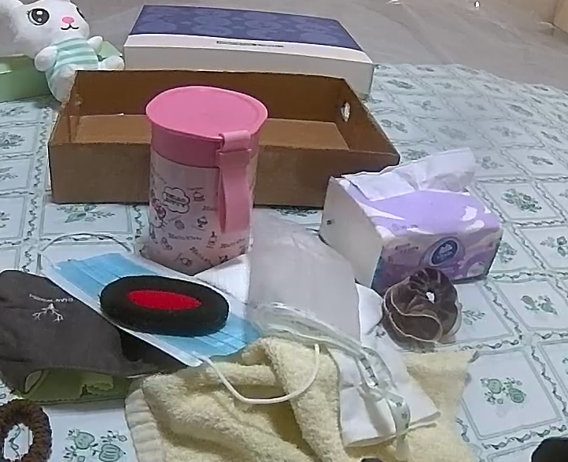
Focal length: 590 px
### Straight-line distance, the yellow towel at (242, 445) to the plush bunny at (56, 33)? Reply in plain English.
The distance of the yellow towel at (242, 445) from the plush bunny at (56, 33) is about 23.4 inches.

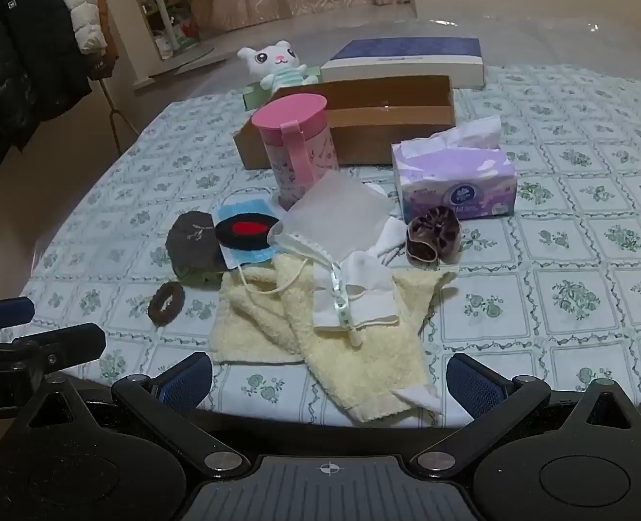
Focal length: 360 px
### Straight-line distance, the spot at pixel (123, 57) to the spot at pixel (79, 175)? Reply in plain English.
The distance of the spot at pixel (123, 57) from the spot at pixel (79, 175) is about 27.6 inches.

